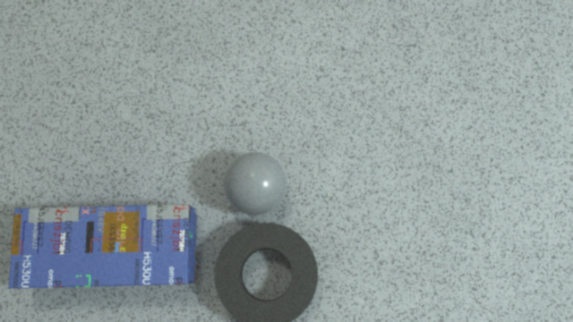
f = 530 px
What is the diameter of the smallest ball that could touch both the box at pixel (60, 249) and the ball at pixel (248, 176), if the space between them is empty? 22 mm
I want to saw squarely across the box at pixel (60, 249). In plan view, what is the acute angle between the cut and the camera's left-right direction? 89 degrees
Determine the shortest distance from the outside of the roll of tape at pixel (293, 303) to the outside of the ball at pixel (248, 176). 5 mm
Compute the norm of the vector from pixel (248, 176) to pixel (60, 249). 119 mm
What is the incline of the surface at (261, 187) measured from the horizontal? 23 degrees
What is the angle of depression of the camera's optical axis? 78 degrees
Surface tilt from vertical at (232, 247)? 90 degrees
